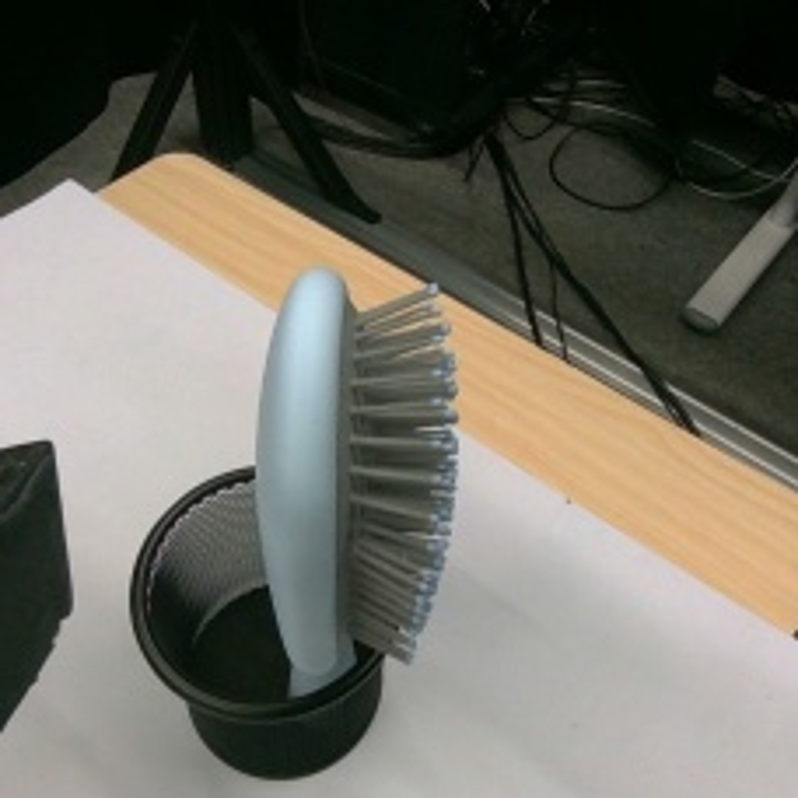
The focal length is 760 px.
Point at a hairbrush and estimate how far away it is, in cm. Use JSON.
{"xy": [309, 474], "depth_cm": 13.9}
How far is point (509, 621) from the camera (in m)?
0.346
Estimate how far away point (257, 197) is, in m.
0.559
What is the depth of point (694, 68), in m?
1.421
